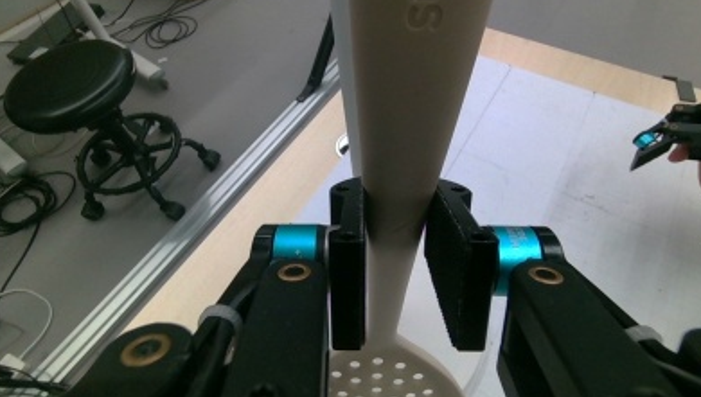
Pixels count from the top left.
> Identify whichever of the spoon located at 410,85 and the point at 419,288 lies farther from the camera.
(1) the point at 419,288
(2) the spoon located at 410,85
(1) the point at 419,288
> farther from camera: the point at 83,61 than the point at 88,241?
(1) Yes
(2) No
(2) No
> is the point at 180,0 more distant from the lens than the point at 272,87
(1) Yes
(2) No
(1) Yes
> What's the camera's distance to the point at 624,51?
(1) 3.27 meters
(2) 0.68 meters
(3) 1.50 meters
(3) 1.50 meters
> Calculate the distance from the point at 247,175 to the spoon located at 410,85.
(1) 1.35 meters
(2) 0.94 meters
(1) 1.35 meters
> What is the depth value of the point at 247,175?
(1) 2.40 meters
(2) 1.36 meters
(2) 1.36 meters
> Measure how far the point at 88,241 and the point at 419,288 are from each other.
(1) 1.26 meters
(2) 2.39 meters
(1) 1.26 meters
